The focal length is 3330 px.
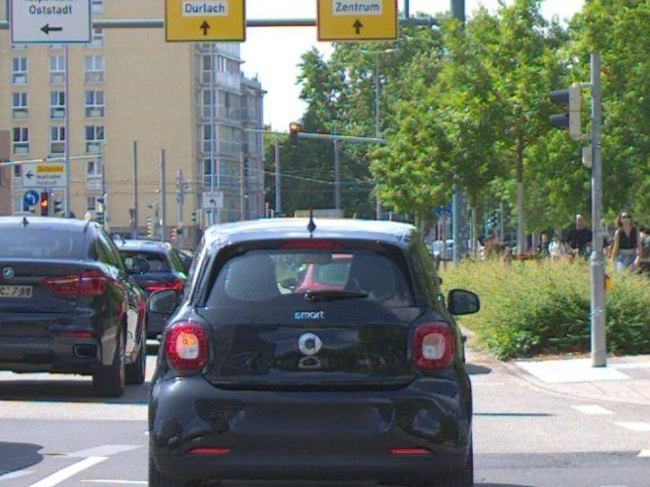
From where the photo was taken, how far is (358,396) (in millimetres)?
15952

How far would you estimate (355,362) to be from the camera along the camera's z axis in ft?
52.8

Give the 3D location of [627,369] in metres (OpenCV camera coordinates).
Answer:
(3.22, 1.34, 35.61)

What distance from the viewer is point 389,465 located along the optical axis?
633 inches

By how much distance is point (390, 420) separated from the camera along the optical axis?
1579 centimetres

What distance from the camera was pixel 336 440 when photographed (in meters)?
16.1

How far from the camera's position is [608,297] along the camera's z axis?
40.5 meters

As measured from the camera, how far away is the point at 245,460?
16047mm

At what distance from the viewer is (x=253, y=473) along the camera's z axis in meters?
16.1

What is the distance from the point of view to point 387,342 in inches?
632
